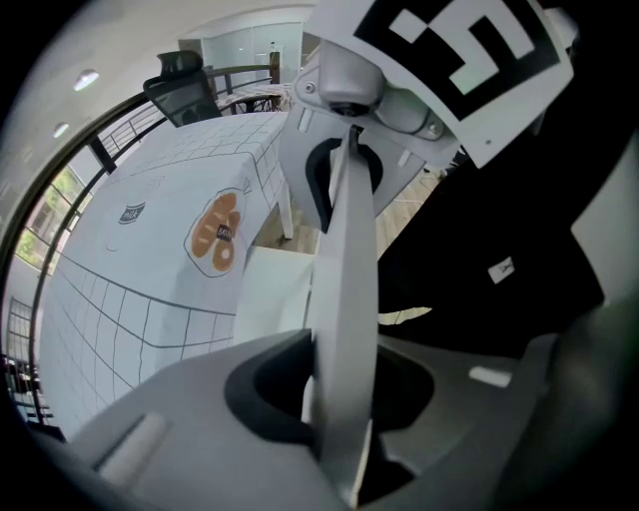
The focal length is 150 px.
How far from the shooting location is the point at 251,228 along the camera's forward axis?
1.085 feet

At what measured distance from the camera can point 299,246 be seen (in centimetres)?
103.8

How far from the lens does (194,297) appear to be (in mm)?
159

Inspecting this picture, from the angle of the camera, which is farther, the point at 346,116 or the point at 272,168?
the point at 272,168

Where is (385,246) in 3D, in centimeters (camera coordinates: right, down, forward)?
(47.8, -7.1, 111.0)

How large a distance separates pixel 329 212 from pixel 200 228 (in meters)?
0.171

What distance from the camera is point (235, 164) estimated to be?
0.747 feet

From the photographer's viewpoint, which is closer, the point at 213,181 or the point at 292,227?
the point at 213,181

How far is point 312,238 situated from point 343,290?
101.3cm

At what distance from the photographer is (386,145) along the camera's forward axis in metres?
0.077

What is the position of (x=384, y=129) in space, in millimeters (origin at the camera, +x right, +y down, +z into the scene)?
(34, -71, 67)

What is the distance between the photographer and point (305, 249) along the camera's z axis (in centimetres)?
103.2

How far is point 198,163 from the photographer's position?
0.754 feet

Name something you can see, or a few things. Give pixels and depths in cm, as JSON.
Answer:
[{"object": "rail", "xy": [349, 289], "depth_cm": 8.2}]

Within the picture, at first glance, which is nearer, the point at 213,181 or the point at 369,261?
the point at 369,261

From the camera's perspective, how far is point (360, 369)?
60 millimetres

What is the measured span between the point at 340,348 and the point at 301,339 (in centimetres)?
4.1

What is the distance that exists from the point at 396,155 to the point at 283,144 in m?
0.074
